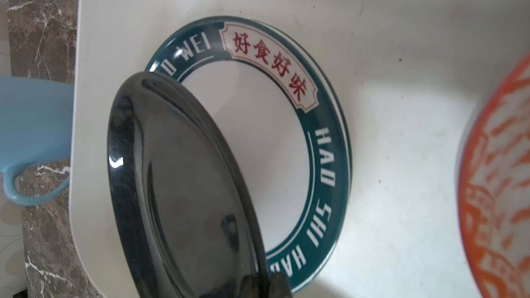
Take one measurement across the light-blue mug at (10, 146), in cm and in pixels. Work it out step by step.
Real size ≈ 10.1 cm
Opposite edges: (8, 197), (15, 77)
Size in the image = √((15 − 8)² + (197 − 77)²) = 120 px
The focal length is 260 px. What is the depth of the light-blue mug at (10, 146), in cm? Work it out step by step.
Distance from the camera = focal length × real size / size in the image = 260 × 10.1 / 120 = 21.9 cm
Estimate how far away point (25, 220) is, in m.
0.47
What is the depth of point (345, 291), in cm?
18.0
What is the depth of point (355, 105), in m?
0.16
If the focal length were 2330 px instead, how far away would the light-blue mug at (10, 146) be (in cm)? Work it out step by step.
Distance from the camera = focal length × real size / size in the image = 2330 × 10.1 / 120 = 196.1 cm
